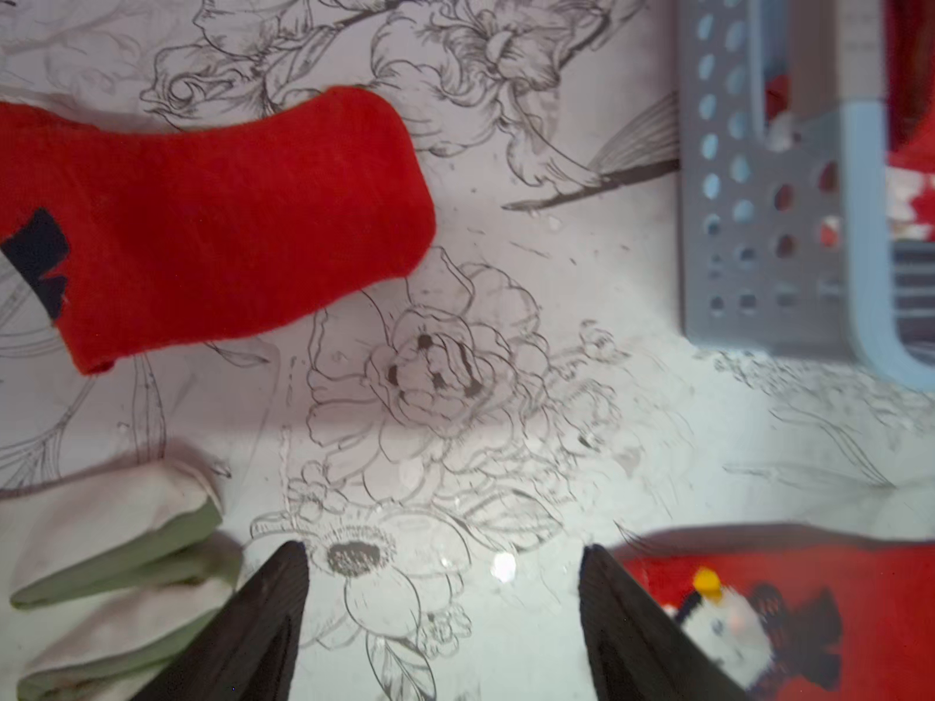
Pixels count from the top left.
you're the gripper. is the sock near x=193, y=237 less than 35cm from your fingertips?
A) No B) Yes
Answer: B) Yes
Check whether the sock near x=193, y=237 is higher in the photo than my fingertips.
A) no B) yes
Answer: B) yes
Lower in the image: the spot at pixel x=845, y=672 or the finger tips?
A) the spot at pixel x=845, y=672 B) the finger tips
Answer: A) the spot at pixel x=845, y=672
